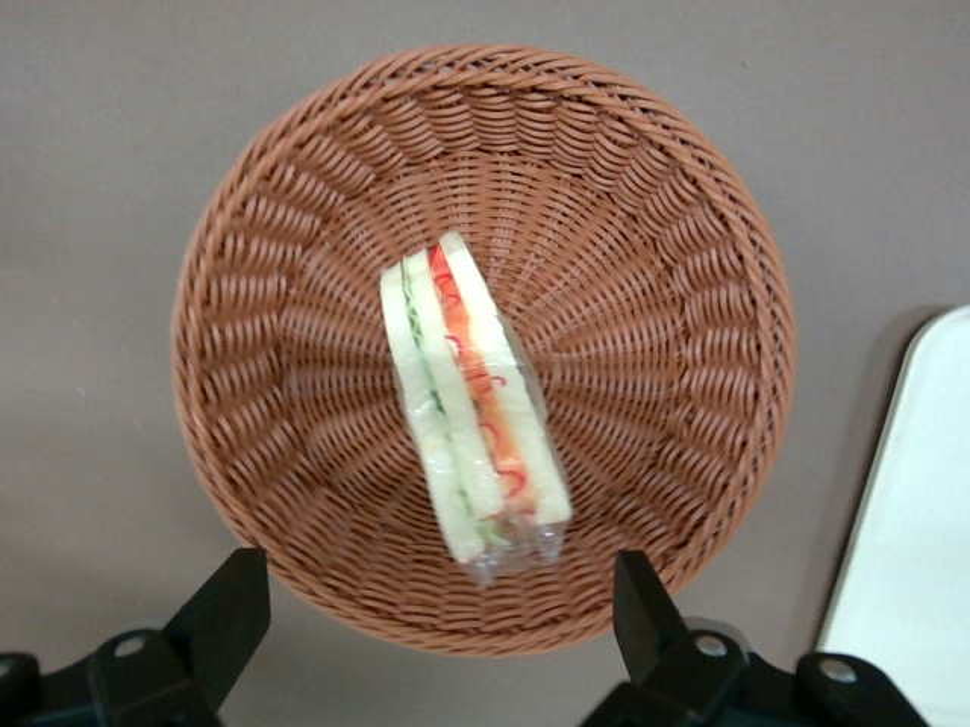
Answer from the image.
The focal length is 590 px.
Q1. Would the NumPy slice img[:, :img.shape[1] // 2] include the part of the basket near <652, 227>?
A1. no

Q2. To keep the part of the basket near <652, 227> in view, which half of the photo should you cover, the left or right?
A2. left

